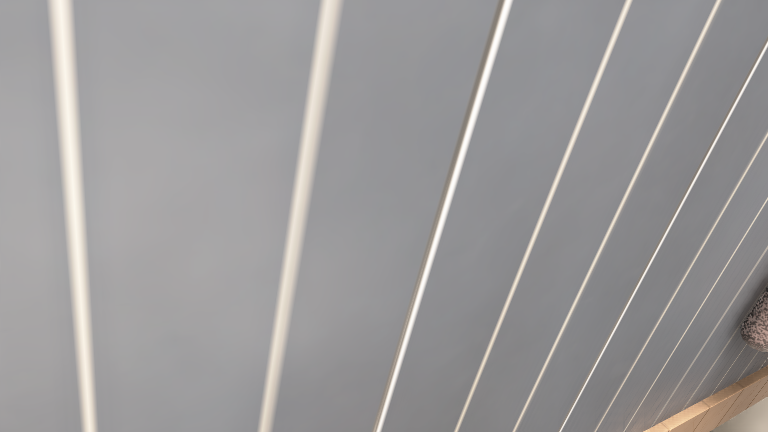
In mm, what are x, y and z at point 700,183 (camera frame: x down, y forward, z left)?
(-19, 299, -182)

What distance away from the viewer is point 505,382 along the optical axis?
0.982 ft

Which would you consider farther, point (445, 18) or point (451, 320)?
point (451, 320)

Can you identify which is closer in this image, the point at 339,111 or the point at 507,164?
the point at 339,111

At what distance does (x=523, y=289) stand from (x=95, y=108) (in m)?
0.203

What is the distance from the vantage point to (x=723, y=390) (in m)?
0.597

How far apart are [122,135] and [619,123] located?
197 mm

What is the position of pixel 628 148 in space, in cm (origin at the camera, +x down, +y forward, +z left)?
(-3.1, 24.2, -11.4)

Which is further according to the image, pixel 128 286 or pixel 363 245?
pixel 363 245

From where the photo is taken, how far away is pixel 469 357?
264 millimetres

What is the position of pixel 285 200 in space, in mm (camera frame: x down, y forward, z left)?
(-5, 159, 30)

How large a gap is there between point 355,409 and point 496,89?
5.94 inches

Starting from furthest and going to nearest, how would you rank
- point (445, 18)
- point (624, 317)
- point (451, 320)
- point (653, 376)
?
1. point (653, 376)
2. point (624, 317)
3. point (451, 320)
4. point (445, 18)

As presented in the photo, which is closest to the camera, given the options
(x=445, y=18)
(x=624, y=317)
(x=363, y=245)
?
(x=445, y=18)

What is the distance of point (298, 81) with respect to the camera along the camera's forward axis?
0.141m

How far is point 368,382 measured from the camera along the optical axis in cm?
22.9

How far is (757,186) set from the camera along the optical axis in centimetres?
34.6

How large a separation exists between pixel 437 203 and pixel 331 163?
5.1 cm

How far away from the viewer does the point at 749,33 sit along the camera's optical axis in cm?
24.6

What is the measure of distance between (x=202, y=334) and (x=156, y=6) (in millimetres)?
100

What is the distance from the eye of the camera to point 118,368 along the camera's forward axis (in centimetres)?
15.8

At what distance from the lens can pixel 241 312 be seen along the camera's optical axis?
172 mm

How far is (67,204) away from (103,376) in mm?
60
